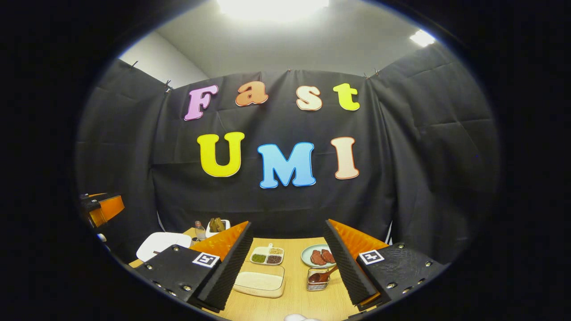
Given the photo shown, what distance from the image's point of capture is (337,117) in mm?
891

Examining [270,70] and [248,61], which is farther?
[248,61]

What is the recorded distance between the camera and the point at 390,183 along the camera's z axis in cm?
75.2

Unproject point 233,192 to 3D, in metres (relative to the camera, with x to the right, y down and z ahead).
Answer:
(-0.320, 0.205, 0.823)

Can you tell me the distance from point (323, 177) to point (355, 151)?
11.28 inches

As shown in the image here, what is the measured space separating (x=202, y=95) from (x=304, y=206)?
1.18m

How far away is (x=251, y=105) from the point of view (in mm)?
868

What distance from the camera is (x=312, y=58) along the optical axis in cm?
148.9

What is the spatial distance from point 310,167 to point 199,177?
28.10 inches

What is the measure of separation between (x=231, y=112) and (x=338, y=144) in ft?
2.41

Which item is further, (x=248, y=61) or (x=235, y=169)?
(x=248, y=61)

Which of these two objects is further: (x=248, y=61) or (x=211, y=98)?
(x=248, y=61)

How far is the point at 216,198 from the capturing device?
0.81 m

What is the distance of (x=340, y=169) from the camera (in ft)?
2.77

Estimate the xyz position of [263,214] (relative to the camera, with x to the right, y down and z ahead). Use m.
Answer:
(-0.141, 0.356, 0.821)

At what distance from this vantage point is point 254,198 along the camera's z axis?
828 millimetres

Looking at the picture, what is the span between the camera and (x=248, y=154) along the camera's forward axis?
33.25 inches
